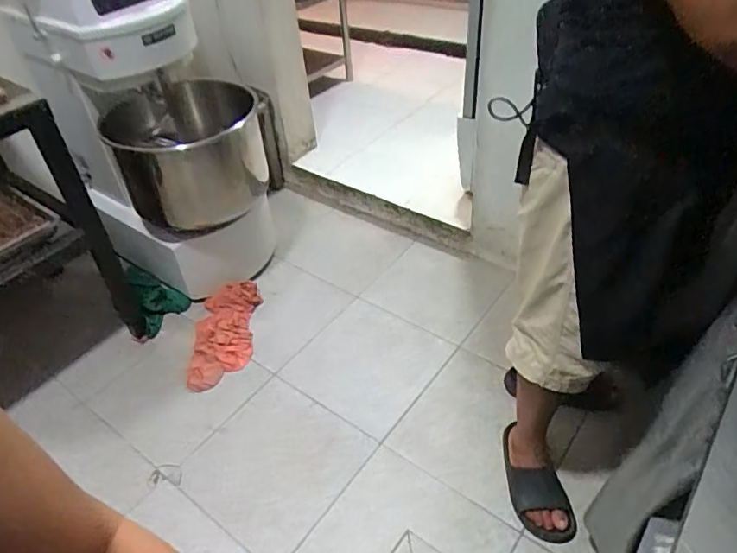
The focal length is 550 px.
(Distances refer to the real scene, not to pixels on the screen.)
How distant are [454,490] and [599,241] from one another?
0.750 m

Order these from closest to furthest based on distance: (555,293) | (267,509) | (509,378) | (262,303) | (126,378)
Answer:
1. (555,293)
2. (267,509)
3. (509,378)
4. (126,378)
5. (262,303)

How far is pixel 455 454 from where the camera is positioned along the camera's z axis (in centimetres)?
140.8

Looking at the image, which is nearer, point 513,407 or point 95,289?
point 513,407

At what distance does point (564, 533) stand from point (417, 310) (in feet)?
2.847

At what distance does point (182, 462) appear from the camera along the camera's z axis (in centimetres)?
143.7

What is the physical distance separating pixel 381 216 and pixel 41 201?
1.129 meters

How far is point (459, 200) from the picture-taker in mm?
1910

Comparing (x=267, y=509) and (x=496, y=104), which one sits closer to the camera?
(x=496, y=104)

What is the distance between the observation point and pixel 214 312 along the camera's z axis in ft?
5.892

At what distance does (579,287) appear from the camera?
3.046 feet

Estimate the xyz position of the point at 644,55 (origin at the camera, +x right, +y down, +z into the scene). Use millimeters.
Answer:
(359, -286, 707)

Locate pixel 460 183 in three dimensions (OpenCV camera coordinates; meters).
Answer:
(0.318, -0.320, 1.877)

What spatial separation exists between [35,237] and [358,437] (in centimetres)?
105.4

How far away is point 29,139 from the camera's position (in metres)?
1.460

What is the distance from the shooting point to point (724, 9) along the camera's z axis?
0.653 m

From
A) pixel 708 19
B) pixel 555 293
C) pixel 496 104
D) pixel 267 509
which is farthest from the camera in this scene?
pixel 267 509

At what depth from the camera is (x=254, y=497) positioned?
1.373 meters

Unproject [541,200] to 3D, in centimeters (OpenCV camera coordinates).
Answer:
(30.3, -13.4, 95.7)

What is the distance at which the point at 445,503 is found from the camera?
1.319 m

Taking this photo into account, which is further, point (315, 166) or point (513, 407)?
point (315, 166)

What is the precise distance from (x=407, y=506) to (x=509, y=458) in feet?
0.914

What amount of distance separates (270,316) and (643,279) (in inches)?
50.19
